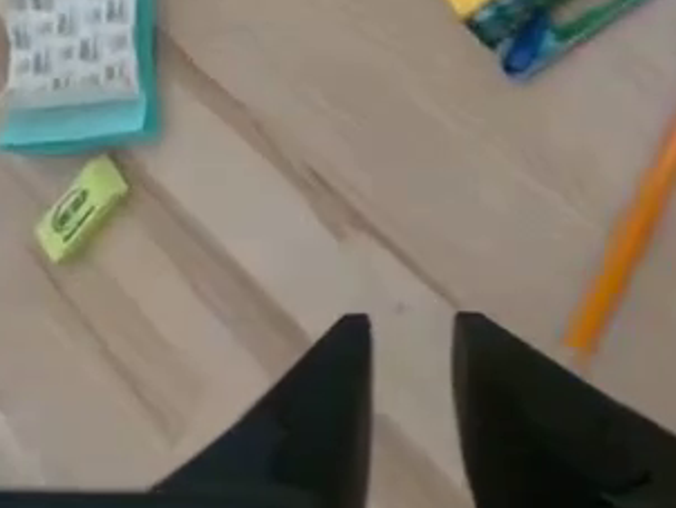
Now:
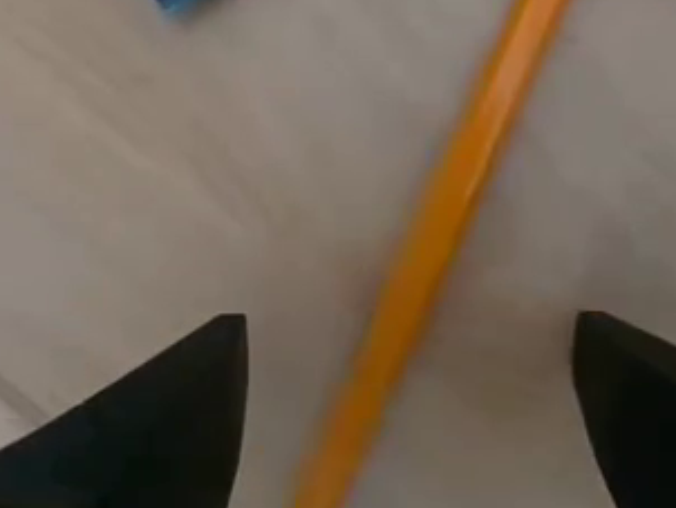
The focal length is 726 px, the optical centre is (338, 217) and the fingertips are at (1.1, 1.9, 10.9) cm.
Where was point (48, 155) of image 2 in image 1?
[448, 155]
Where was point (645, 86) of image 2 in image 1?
out of view
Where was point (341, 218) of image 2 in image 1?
[603, 186]
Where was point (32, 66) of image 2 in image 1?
[442, 110]
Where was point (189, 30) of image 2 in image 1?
[523, 89]
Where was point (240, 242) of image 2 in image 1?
[551, 202]
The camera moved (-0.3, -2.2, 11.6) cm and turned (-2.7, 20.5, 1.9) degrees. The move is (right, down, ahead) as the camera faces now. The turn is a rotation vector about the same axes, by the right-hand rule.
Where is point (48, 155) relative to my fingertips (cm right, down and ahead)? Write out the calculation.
Same point in image 1: (448, 155)
Lens distortion: small
Without the rotation = (448, 155) rotated by (2.7, -20.5, -1.9) degrees = (182, 120)
Disparity in x = 182 − 48 = 134 px
Pixels from centre = 182 − 338 = -156 px
Depth = (focal length × move right − pixels from centre × move ahead) ÷ disparity = (726 × (-0.3) − (-156) × 11.6) ÷ 134 = (-217.8 − (-1809.6)) ÷ 134 = 1591.8 ÷ 134 = 11.9 cm
Right of the camera = (x − centre x) × depth ÷ focal length = (48 − 338) × 11.9 ÷ 726 = -4.8 cm
Down from the camera = (y − centre y) × depth ÷ focal length = (155 − 217) × 11.9 ÷ 726 = -1.0 cm
From the fingertips = (right, down, depth) − fingertips = (-4.8, -1.0, 11.9) − (1.1, 1.9, 10.9) = (-5.9, -2.9, 1.0) cm
Would closing now pinch that exact spot? no
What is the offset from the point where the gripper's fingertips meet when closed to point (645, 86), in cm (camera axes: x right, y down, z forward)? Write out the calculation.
Same point in image 1: out of view, so can't triangulate
Depth by eye ≈ 10.8 cm
Right of the camera = (x − centre x) × depth ÷ focal length = (645 − 338) × 10.8 ÷ 726 = 4.6 cm
Down from the camera = (y − centre y) × depth ÷ focal length = (86 − 217) × 10.8 ÷ 726 = -1.9 cm
From the fingertips = (right, down, depth) − fingertips = (4.6, -1.9, 10.8) − (1.1, 1.9, 10.9) = (3.5, -3.8, -0.1) cm
Would closing now pinch that exact spot? no
